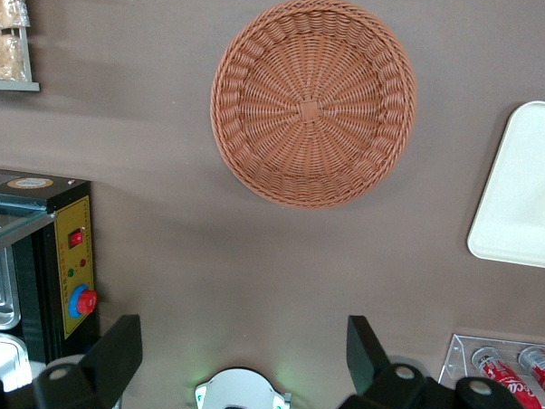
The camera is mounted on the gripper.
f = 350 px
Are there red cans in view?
Yes, at the lower right
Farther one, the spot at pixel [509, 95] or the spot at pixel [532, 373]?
Ranking the spot at pixel [509, 95] and the spot at pixel [532, 373] by depth, the farther comes out as the spot at pixel [532, 373].
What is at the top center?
A round wicker basket
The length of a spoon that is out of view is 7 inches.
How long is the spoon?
The spoon is 7 inches long.
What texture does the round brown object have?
It has a woven texture with strands radiating out from the center.
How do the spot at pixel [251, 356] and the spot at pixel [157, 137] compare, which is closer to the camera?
Looking at the spot at pixel [251, 356] and the spot at pixel [157, 137], the camera sits closer to the spot at pixel [157, 137].
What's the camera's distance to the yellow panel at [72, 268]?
From the viewpoint of this photo, the yellow panel at [72, 268] is 583 millimetres away.
